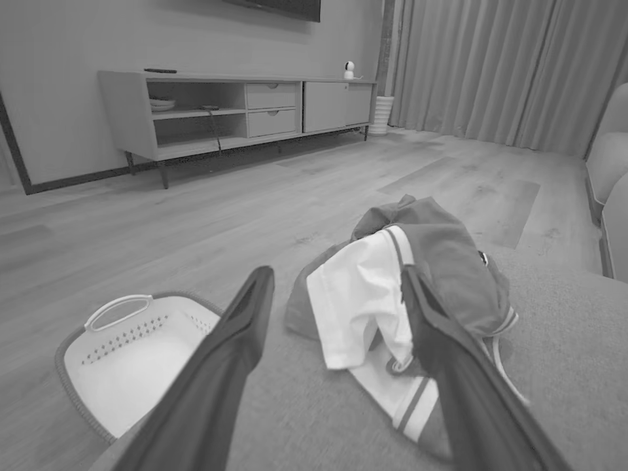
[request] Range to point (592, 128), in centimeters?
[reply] The camera is 271 cm from point (592, 128).
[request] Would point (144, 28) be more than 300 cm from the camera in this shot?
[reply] no
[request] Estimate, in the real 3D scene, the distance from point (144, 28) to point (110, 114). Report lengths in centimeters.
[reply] I get 47 cm.
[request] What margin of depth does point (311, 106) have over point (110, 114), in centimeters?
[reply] I'd say 55 cm.
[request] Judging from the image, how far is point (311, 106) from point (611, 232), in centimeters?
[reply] The distance is about 180 cm.
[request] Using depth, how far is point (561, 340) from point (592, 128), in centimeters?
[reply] About 357 cm apart.
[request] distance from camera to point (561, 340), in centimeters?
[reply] Estimated at 24 cm.
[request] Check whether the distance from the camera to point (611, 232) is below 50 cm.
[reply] no
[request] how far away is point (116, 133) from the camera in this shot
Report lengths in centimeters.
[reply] It's roughly 167 cm from the lens.
